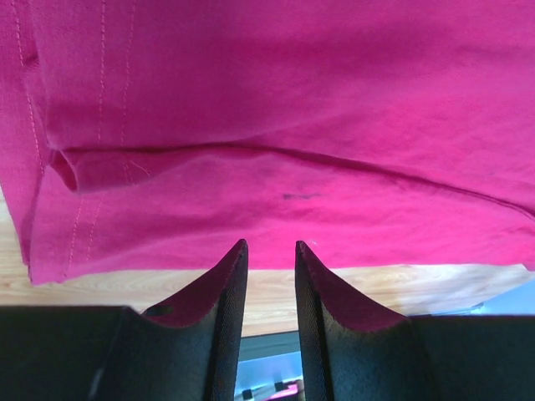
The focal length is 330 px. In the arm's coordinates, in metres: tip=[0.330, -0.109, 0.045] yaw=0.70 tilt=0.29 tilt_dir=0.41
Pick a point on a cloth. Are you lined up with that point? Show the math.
Cloth: at (173, 129)
Spot straight below the gripper: (255, 197)
Offset right in the picture: about -0.028 m
Offset up in the picture: about 0.055 m
Picture right, in the arm's axes = (cos(yaw), sin(yaw)) = (cos(0.70), sin(0.70)) = (0.765, 0.644)
Picture up, in the arm's axes = (-sin(yaw), cos(yaw)) = (-0.644, 0.765)
Move = offset right * picture right + offset up * picture up = -0.028 * (0.765, 0.644) + 0.055 * (-0.644, 0.765) = (-0.057, 0.024) m
Goal = tip + move = (0.330, -0.109) + (-0.057, 0.024) = (0.273, -0.085) m
Length of the move = sqrt((-0.057)^2 + 0.024^2) = 0.062 m
Lined up (within 0.02 m)? 0.062 >= 0.02, so no
